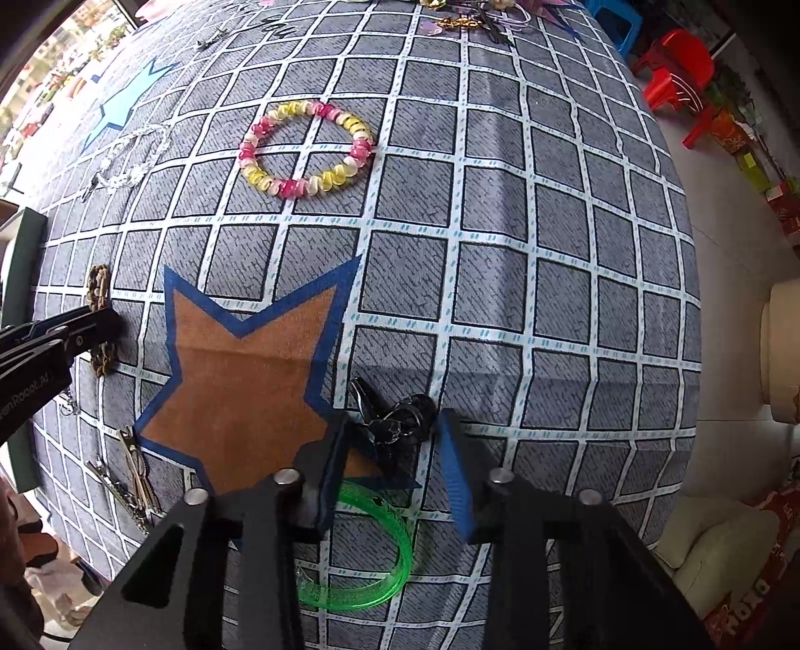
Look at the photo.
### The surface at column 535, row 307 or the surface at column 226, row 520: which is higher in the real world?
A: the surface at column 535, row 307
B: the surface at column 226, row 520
B

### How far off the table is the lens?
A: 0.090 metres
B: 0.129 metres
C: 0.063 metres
B

